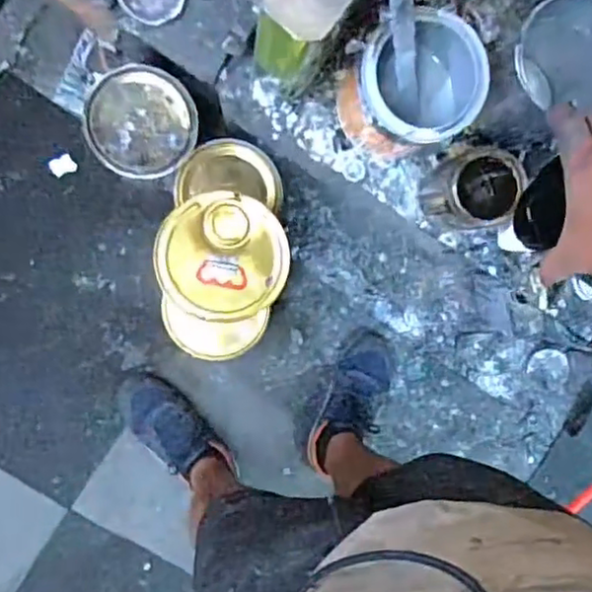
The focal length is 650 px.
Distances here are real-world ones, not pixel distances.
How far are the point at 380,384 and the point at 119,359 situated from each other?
0.48 meters

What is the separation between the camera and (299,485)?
1.19 m

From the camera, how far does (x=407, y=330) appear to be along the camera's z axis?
123.5 centimetres

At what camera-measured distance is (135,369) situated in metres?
1.17

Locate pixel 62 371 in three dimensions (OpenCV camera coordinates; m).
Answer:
(-0.419, 0.137, 1.201)

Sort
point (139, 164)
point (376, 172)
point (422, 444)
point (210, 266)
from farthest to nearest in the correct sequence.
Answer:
point (422, 444), point (139, 164), point (210, 266), point (376, 172)

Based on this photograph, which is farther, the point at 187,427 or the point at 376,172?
the point at 187,427

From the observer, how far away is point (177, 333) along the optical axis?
985 millimetres

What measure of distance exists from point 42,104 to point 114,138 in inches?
10.85

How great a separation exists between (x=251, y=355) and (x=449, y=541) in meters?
0.85

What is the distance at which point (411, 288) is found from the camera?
4.060 ft

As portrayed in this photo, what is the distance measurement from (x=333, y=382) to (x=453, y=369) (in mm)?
234

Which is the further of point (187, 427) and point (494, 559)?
point (187, 427)

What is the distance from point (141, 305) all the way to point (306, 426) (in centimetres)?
37.4

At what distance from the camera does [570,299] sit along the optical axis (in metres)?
1.17

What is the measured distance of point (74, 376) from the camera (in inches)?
47.30

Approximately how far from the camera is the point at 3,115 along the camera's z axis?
3.848 ft

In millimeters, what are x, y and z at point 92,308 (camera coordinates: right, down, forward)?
(-363, 23, 1194)

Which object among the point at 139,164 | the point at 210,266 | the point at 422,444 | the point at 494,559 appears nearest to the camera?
the point at 494,559

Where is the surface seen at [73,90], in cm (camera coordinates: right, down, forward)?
(-39.1, -36.2, 119.5)

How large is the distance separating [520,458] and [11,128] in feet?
3.66

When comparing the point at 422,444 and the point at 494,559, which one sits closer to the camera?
the point at 494,559

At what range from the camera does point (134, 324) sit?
1.19m
